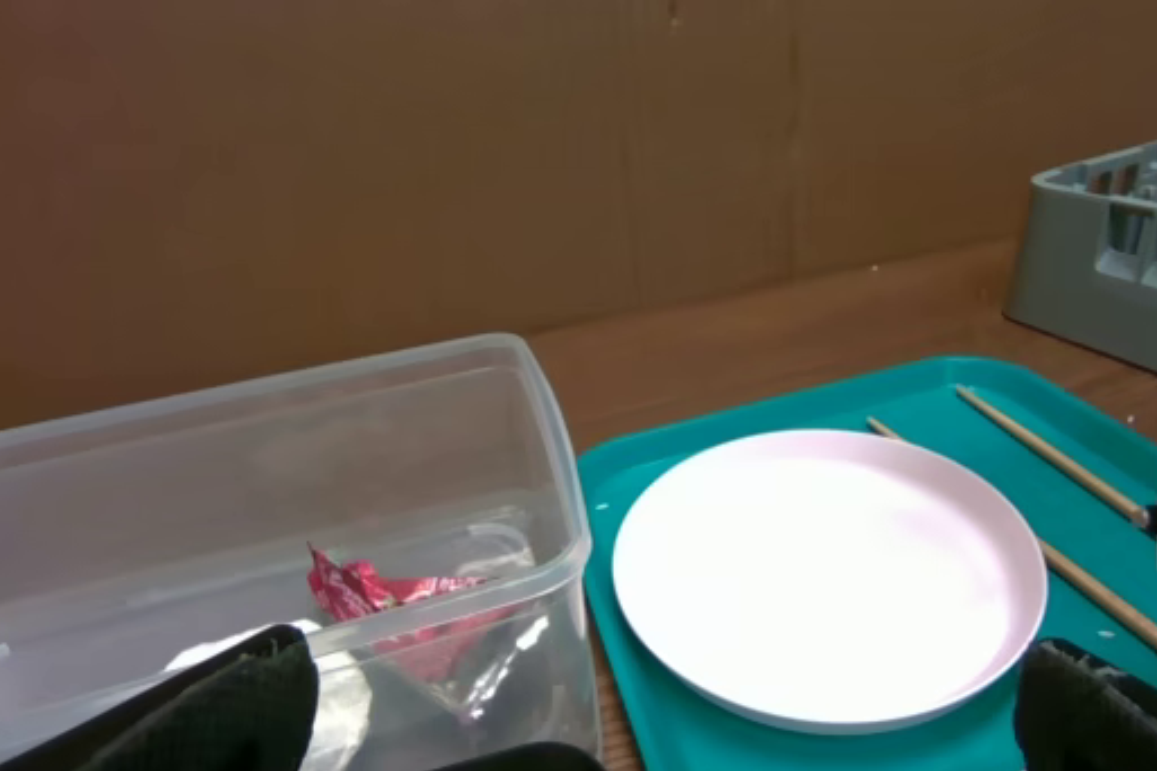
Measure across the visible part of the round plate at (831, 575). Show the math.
Actual size ≈ 18.0 cm
Edge pixels: (616, 581), (1045, 581)
Apparent size = 1045 - 616 = 429 px
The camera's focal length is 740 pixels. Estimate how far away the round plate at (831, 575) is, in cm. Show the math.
Depth = focal length * actual size / apparent size = 740 * 18.0 / 429 = 31.0 cm
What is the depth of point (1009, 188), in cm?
69.7
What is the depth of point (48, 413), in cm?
53.2
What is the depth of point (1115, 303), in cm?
47.9
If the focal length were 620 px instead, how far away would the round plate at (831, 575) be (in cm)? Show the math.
Depth = focal length * actual size / apparent size = 620 * 18.0 / 429 = 26.0 cm
